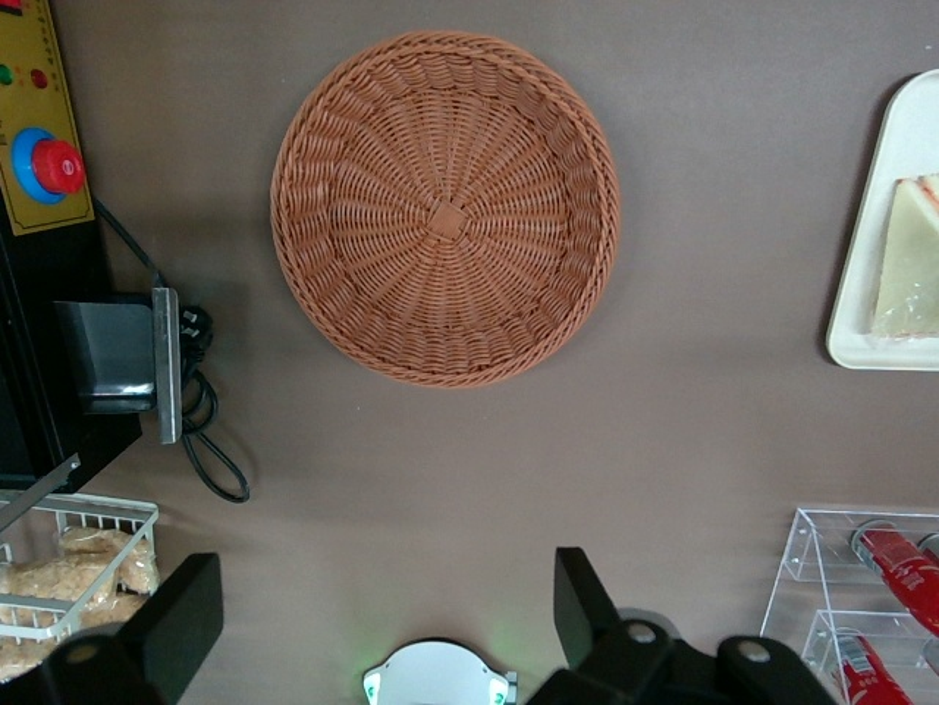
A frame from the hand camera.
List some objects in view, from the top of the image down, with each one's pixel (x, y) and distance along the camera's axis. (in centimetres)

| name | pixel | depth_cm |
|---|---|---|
| white rectangular tray | [907, 146] | 49.1 |
| round brown wicker basket | [445, 207] | 51.4 |
| black machine with button | [52, 250] | 47.8 |
| bagged bread | [138, 572] | 64.4 |
| red soda can | [913, 577] | 57.1 |
| bagged bread | [68, 577] | 61.1 |
| clear acrylic organizer | [822, 588] | 67.6 |
| bagged bread | [121, 607] | 64.4 |
| white wire basket | [31, 619] | 55.9 |
| red soda can | [866, 680] | 61.8 |

